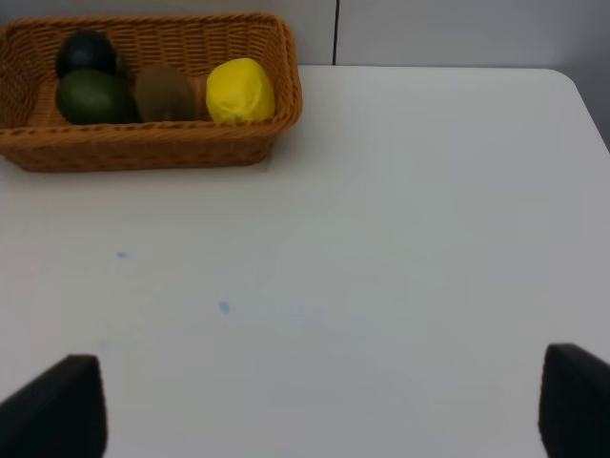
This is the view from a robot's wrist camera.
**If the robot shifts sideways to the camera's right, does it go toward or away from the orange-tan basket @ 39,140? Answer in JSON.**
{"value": "away from"}

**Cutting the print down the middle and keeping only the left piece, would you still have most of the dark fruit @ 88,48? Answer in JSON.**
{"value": "yes"}

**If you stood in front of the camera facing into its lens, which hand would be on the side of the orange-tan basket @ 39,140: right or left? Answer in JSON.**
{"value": "right"}

